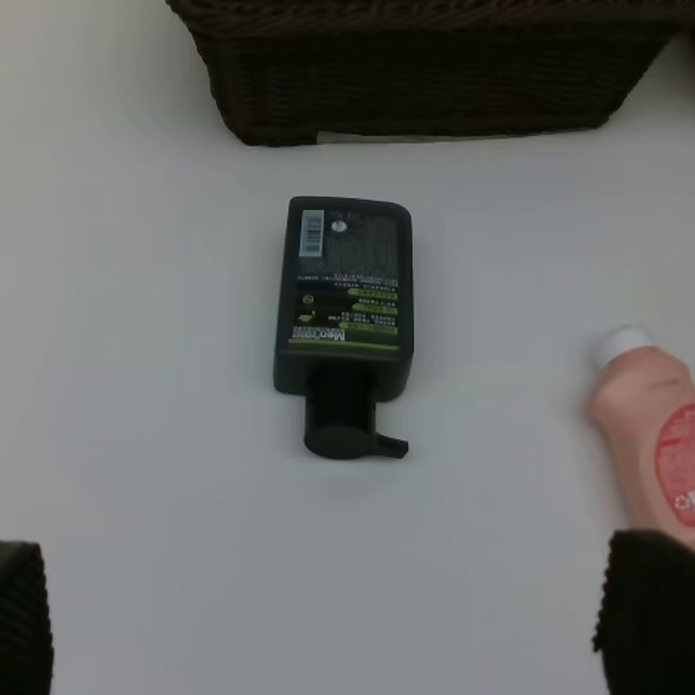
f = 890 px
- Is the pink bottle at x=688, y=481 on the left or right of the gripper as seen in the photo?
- Confirmed: right.
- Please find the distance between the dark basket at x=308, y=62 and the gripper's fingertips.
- I'd put it at 390 millimetres.
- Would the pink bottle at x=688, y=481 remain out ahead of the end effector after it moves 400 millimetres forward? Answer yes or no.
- no
